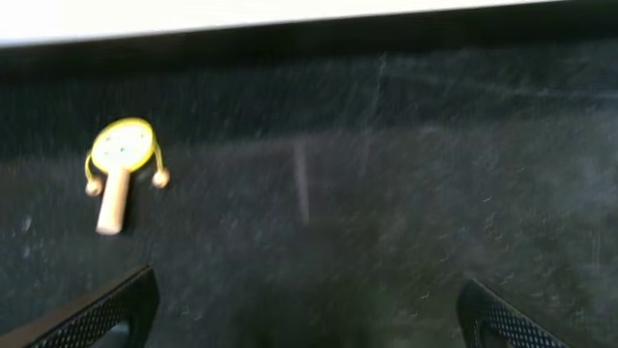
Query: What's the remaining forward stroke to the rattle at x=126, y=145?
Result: 16.3 cm or so.
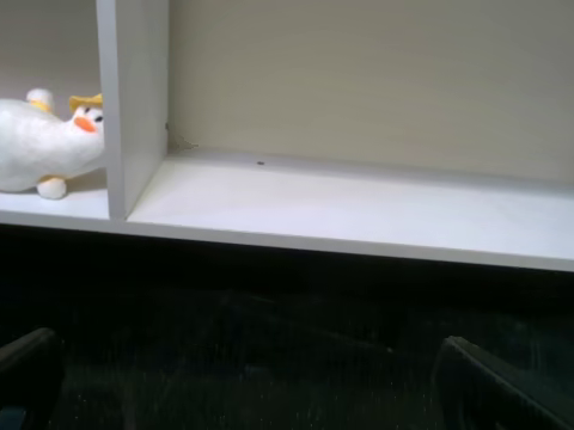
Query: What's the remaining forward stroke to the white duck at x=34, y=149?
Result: 21.5 cm or so.
